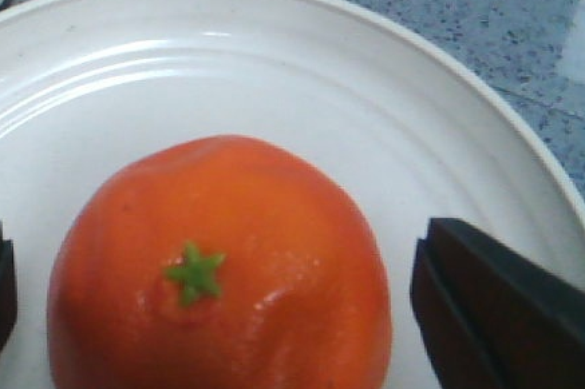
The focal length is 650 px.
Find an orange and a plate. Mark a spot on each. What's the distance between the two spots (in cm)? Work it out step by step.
Orange: pixel (217, 342), depth ≈ 10.8 cm
Plate: pixel (185, 75), depth ≈ 20.0 cm
Difference in the image plane ≈ 5.0 cm
Depth difference = 20.0 - 10.8 = 9.2 cm
Total distance = √(difference in the image plane² + depth difference²) = √(5.0² + 9.2²) = 10.5 cm
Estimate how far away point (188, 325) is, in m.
0.109
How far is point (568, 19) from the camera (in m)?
0.219
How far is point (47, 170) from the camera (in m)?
0.189
